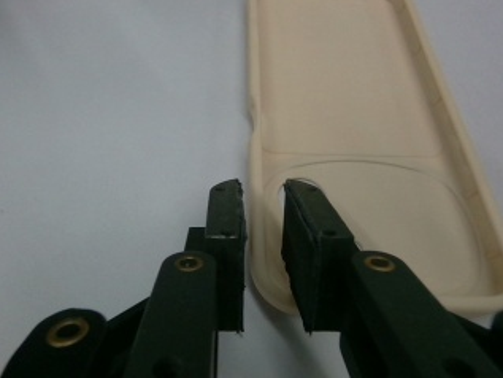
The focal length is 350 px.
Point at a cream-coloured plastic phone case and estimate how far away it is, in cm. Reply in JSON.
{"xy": [360, 132], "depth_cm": 14.1}
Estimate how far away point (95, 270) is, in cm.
11.1
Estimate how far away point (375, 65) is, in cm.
16.0
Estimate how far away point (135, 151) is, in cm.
13.4
